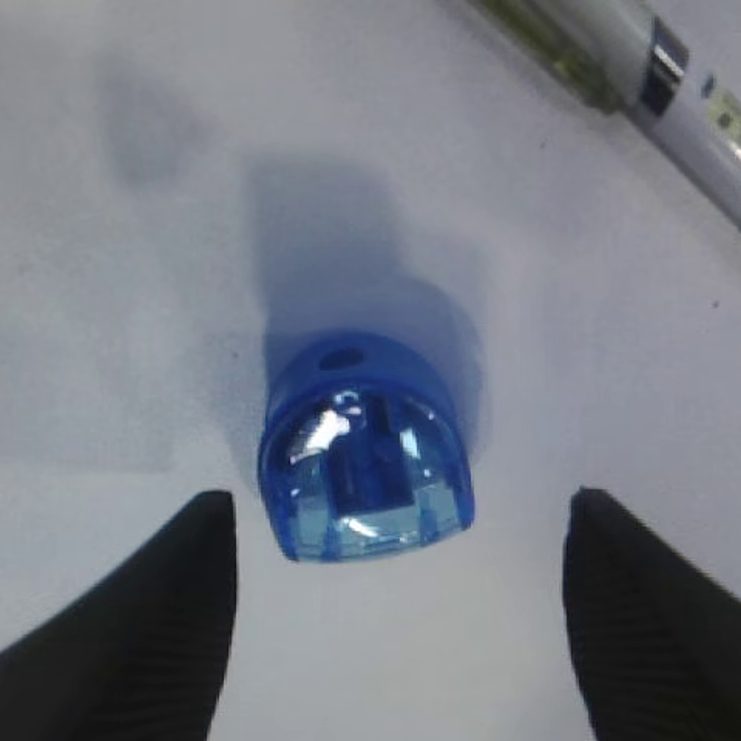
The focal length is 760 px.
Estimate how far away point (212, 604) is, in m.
0.10
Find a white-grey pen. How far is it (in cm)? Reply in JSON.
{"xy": [737, 148], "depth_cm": 11.6}
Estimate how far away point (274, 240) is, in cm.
12.7
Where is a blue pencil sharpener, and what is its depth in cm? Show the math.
Pixel: (365, 465)
Opposite edges: (342, 332), (376, 557)
Apparent size = √((376 − 342)² + (557 − 332)²) = 228 px
Actual size ≈ 4.1 cm
Depth = focal length × actual size / apparent size = 760 × 4.1 / 228 = 13.7 cm
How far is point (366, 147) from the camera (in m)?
0.12
